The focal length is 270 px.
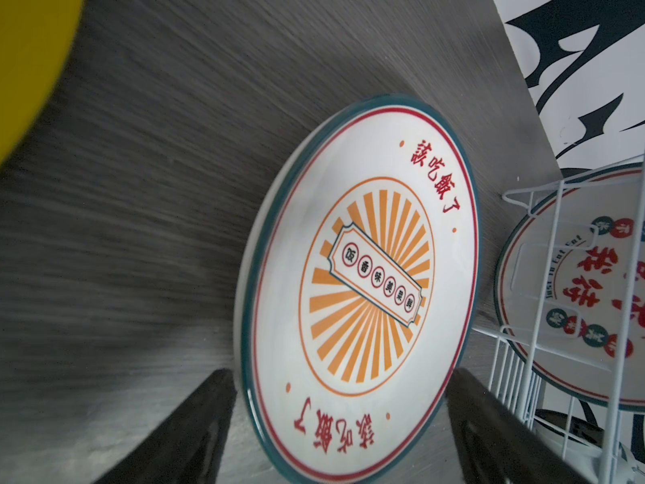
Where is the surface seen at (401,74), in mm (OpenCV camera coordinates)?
(55, -108, 180)

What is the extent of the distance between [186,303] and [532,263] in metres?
0.338

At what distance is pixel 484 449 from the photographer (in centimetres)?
6.8

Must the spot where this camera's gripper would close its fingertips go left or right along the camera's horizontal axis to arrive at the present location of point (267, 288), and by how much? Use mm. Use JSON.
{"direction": "left", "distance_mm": 26}

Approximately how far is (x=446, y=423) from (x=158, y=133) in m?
0.332

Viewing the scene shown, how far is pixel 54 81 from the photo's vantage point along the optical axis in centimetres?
7.5

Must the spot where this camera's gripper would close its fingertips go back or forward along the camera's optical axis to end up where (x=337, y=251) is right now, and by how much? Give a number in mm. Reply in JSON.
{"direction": "forward", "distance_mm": 44}

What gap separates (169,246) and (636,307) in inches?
13.22

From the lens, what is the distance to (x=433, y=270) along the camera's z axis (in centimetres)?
19.8

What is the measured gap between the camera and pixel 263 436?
0.348 feet

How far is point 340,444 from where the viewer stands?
0.144 meters

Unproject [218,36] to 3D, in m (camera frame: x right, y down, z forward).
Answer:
(-0.041, -0.077, 0.108)

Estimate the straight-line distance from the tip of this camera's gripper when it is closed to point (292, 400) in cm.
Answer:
3.9

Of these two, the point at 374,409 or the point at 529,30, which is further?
the point at 529,30

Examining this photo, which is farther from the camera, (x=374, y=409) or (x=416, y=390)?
(x=416, y=390)

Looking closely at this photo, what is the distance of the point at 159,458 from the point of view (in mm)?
69

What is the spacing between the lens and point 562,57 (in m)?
0.331

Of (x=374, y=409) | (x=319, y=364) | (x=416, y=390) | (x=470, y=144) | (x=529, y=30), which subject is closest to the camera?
(x=319, y=364)

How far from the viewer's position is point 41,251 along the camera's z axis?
0.086 metres

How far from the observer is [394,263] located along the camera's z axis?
0.566 ft

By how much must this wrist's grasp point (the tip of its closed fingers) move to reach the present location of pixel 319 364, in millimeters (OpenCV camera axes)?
(-6, 10, 43)

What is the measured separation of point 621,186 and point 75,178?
0.399m

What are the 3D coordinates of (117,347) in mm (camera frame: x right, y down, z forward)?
(-72, 35, 100)

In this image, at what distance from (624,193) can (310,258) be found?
0.318 m

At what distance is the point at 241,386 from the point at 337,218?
8.0 centimetres

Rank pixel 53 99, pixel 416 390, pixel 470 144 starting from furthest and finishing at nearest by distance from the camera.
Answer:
pixel 470 144 > pixel 416 390 > pixel 53 99

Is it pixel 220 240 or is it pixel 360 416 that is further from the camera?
pixel 360 416
